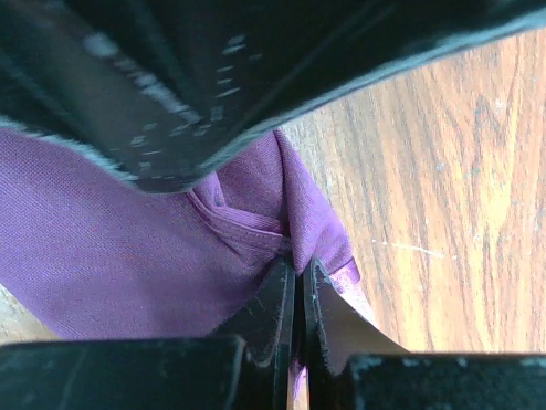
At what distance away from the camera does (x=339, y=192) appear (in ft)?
0.516

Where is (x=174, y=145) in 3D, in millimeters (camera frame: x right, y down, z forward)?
(-18, -11, 82)

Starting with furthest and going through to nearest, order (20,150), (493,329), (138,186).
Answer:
(493,329) > (20,150) > (138,186)

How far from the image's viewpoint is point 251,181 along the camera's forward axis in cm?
13.9

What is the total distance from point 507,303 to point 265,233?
13.6 cm

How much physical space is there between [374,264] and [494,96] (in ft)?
0.270

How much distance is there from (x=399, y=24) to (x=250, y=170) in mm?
95

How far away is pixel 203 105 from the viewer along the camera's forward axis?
0.071m

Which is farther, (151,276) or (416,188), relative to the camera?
(416,188)

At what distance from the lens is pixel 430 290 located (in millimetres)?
182

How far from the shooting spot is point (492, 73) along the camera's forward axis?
0.164m

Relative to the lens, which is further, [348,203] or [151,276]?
[348,203]

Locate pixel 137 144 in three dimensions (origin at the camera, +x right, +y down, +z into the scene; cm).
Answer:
(-2.5, -1.1, 8.2)

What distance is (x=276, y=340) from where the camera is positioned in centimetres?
7.8

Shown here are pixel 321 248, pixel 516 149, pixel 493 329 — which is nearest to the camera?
pixel 321 248

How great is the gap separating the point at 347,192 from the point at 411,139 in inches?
1.26

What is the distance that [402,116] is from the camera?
0.157m

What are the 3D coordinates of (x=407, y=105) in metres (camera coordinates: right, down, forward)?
(0.049, -0.036, 0.156)

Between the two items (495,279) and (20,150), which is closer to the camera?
(20,150)

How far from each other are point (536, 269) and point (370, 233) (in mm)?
98

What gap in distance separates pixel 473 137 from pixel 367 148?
0.048m

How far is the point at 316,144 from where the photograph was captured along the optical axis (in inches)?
5.89

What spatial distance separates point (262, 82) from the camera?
0.215ft
